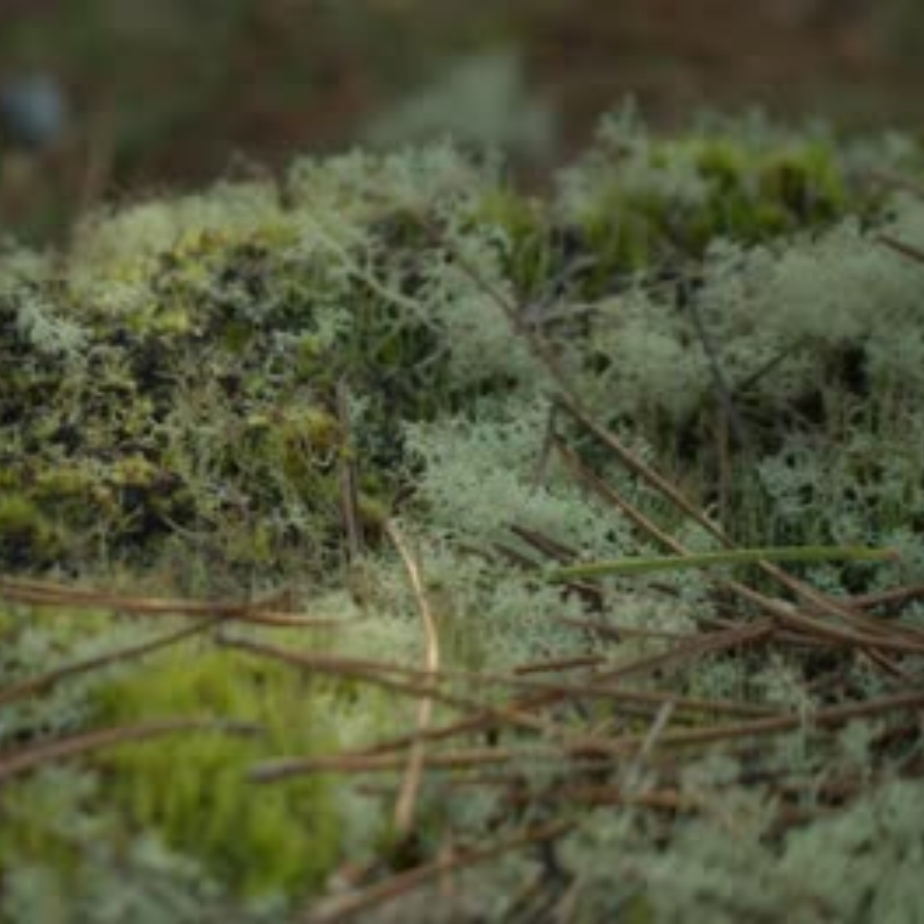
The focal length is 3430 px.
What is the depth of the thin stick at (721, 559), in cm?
65.9
